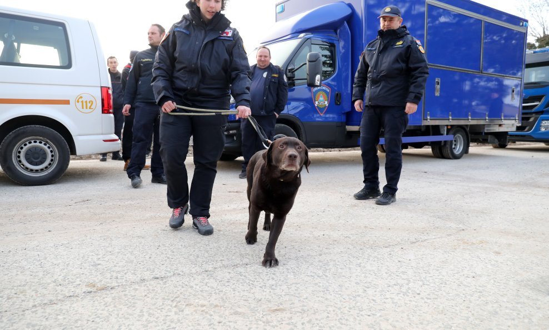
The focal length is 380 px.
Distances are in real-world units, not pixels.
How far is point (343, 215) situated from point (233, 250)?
1.41m

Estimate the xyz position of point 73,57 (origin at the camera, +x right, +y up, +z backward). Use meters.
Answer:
(-2.61, 1.39, -4.87)

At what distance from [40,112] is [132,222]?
8.13 ft

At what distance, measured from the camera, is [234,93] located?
9.75 feet

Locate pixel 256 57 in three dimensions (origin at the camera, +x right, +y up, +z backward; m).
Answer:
(-0.28, 1.66, -5.80)

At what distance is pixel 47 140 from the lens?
15.7 feet

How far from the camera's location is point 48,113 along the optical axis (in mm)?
4727

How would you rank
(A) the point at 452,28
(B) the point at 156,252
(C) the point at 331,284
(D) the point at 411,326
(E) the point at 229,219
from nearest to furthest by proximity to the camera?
(D) the point at 411,326 < (C) the point at 331,284 < (B) the point at 156,252 < (E) the point at 229,219 < (A) the point at 452,28

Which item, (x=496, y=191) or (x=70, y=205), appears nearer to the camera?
(x=70, y=205)

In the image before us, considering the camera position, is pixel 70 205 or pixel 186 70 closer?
pixel 186 70

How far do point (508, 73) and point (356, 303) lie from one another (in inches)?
380

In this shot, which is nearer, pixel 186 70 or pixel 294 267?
pixel 294 267

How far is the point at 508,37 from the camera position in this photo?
9086 millimetres

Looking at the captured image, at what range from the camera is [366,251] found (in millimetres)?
2658

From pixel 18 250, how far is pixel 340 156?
7.76m

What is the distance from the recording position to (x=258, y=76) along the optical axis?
5637 mm

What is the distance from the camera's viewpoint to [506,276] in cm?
224

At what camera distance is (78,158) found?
7.99m

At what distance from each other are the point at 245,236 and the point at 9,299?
56.9 inches

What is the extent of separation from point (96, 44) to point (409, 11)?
545 centimetres

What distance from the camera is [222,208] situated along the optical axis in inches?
153

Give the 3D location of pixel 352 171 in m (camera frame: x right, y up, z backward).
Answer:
(1.40, -0.11, -6.78)

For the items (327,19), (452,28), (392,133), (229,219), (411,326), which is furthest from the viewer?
(452,28)
